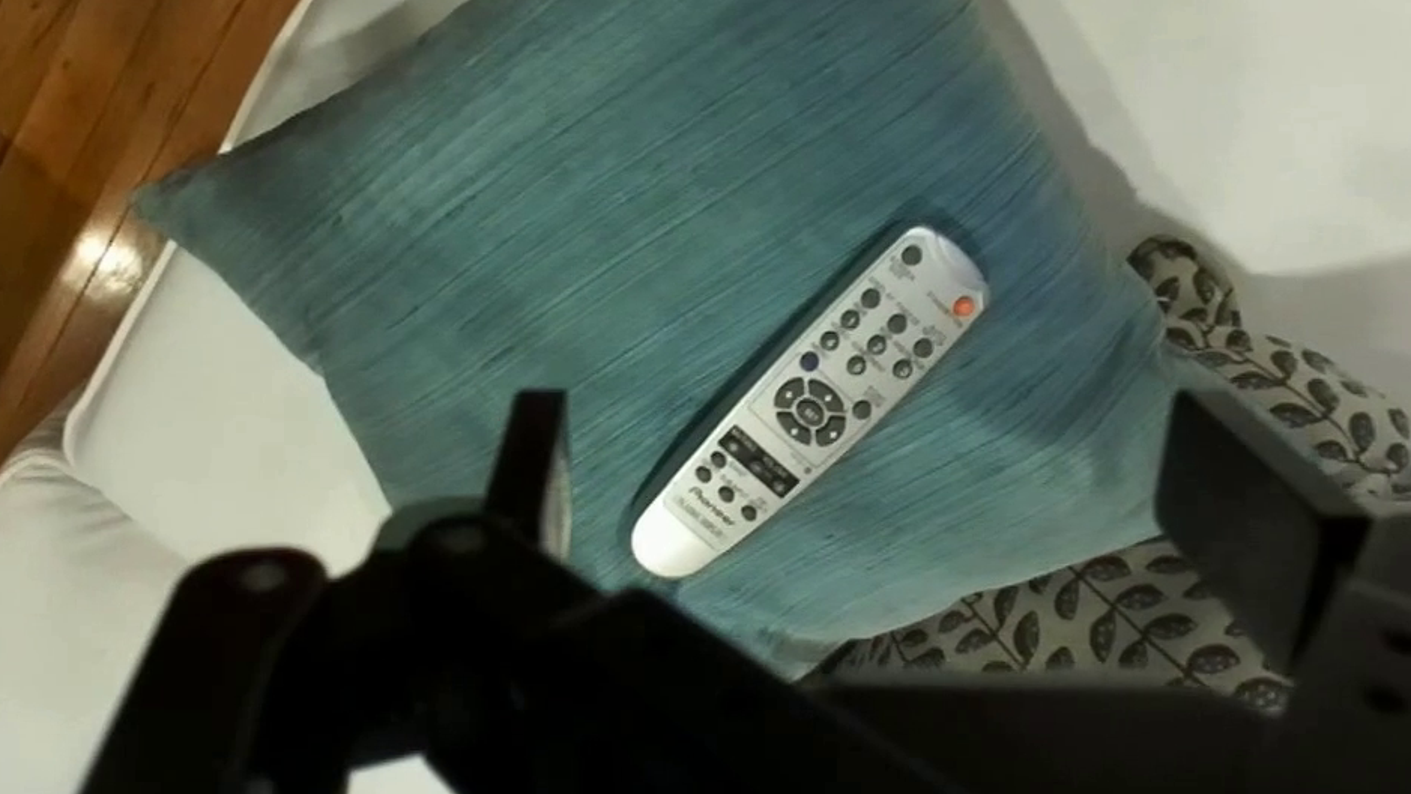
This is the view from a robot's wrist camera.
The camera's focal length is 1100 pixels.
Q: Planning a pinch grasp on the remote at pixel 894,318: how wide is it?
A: 1.8 inches
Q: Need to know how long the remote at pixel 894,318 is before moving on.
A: 6.6 inches
